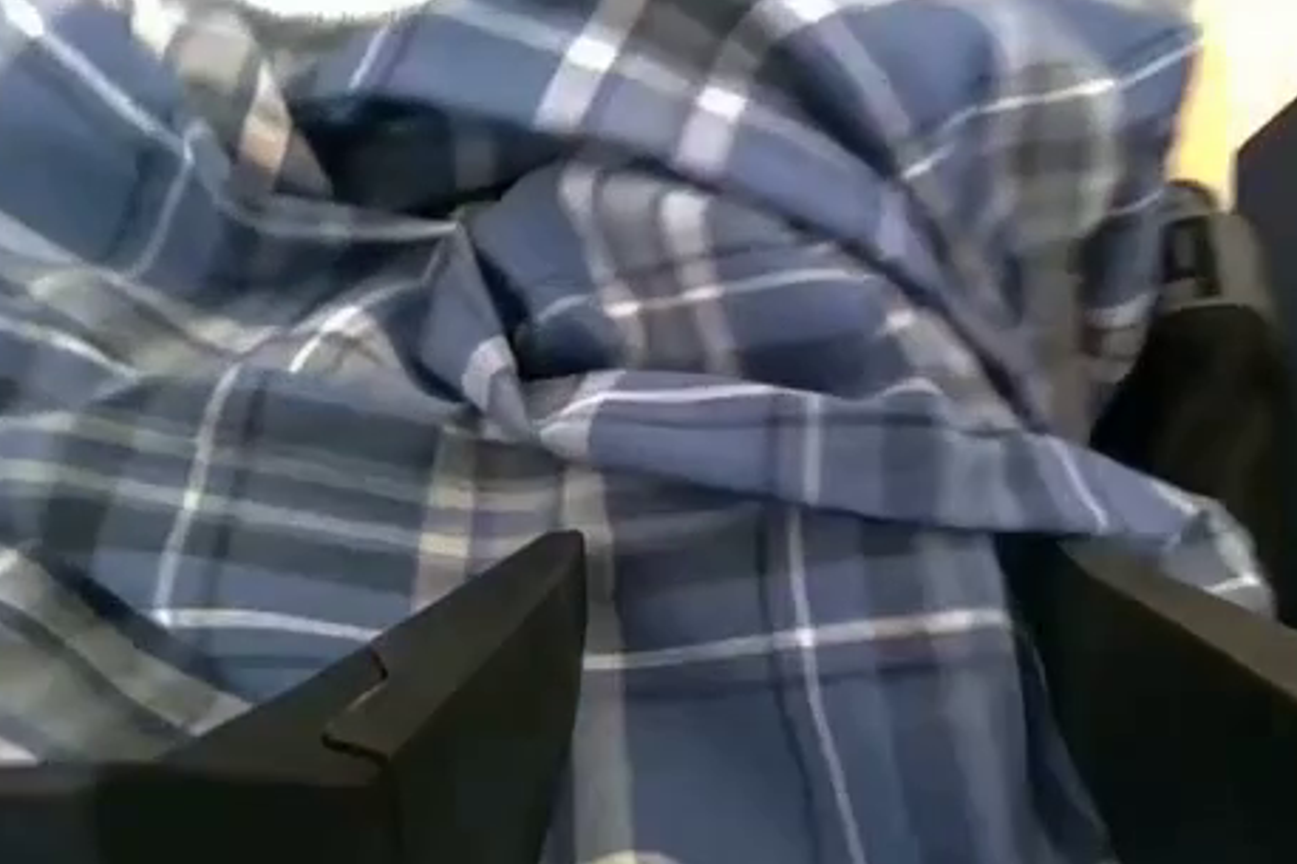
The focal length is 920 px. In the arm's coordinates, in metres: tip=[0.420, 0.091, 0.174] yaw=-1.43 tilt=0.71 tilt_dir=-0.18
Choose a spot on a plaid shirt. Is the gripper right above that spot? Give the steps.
Plaid shirt: pixel (669, 432)
Spot straight below the gripper: (814, 587)
Error right in the image ≈ -0.018 m
Error up in the image ≈ 0.018 m
Image right, in the arm's axes = (cos(yaw), sin(yaw)) = (cos(-1.43), sin(-1.43)) = (0.140, -0.990)
Image up, in the arm's axes = (-sin(yaw), cos(yaw)) = (0.990, 0.140)
Move = error right × image right + error up × image up = -0.018 × (0.140, -0.990) + 0.018 × (0.990, 0.140) = (0.015, 0.020) m
Goal = tip + move = (0.420, 0.091) + (0.015, 0.020) = (0.435, 0.111) m
Distance to move = √(0.015² + 0.020²) = 0.025 m
Lined up (within 0.02 m)? 0.025 ≥ 0.02, so no
